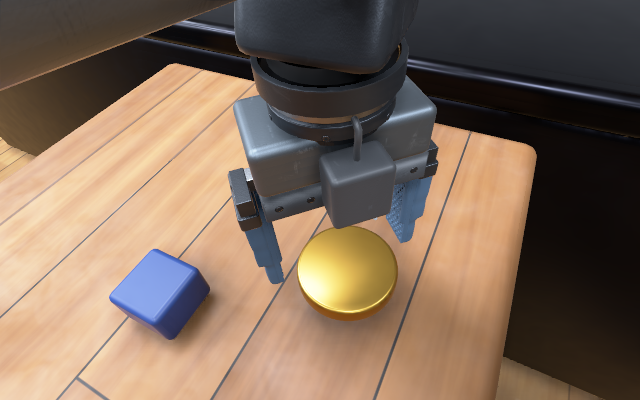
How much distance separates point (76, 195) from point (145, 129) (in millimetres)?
141

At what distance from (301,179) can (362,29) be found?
0.250ft

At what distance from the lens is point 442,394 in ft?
0.93

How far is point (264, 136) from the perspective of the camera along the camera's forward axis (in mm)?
163

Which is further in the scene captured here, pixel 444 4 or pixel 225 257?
pixel 444 4

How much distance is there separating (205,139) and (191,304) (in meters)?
0.27

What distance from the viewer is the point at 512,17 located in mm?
596

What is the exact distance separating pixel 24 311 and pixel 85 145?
0.26 m

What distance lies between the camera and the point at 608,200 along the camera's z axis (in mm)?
558

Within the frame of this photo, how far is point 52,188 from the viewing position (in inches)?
18.48

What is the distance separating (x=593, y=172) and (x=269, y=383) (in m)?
0.56

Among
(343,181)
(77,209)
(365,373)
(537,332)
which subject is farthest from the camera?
(537,332)

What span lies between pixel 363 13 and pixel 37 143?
6.853ft

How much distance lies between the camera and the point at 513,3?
2.073ft

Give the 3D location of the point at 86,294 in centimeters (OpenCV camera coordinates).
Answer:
(-24.1, 9.7, 36.2)

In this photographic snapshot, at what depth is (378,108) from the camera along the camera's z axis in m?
0.15

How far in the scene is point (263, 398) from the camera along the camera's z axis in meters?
0.29

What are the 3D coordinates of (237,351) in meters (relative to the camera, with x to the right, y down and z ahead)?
(-0.074, 0.136, 0.315)

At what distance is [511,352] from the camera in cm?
102.9

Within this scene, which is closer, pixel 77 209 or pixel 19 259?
pixel 19 259

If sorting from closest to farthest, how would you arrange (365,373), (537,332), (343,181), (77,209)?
(343,181) < (365,373) < (77,209) < (537,332)

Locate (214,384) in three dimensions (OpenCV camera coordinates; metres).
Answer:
(-0.089, 0.156, 0.298)
